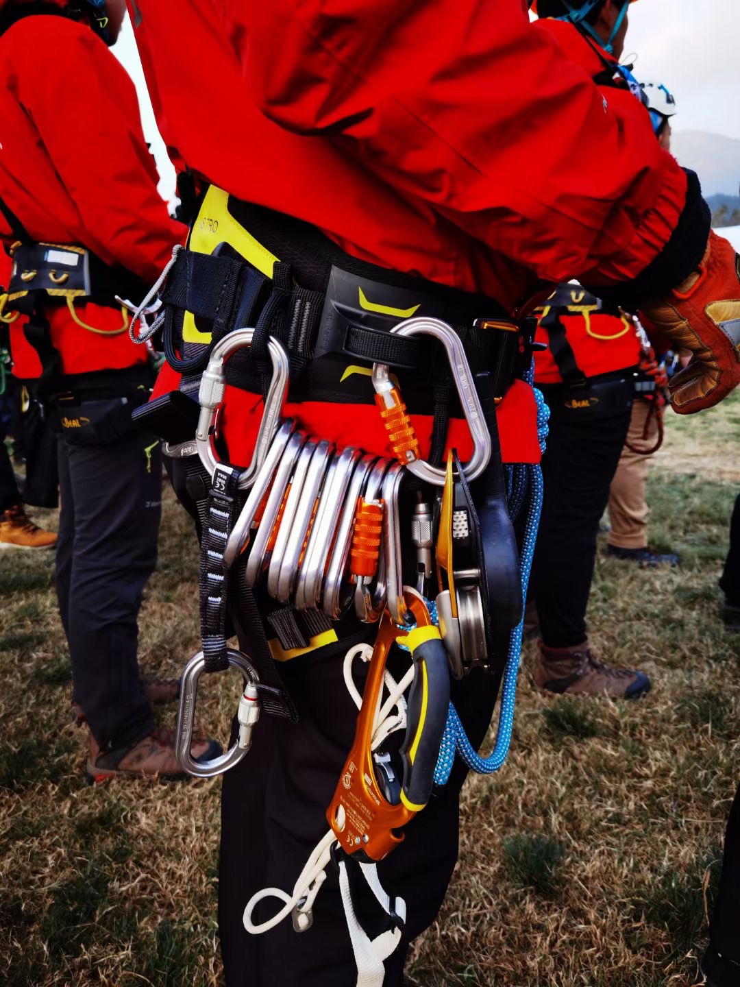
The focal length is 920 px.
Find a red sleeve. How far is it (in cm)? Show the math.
Position in the image: (99, 145)
Opposite edges: (45, 19), (152, 279)
Size in pixels = √((152 − 45)² + (279 − 19)²) = 281 px
Actual size ≈ 57.2 cm
Depth = focal length × actual size / size in pixels = 920 × 57.2 / 281 = 187.3 cm
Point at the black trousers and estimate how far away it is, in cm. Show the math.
Position in the image: (107, 576)
Opposite edges: (107, 445), (109, 747)
Size in pixels = √((109 − 107)² + (747 − 445)²) = 302 px
Actual size ≈ 71.0 cm
Depth = focal length × actual size / size in pixels = 920 × 71.0 / 302 = 216.3 cm
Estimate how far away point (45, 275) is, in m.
2.024
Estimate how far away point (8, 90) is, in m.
1.851
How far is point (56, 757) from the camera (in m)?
2.350
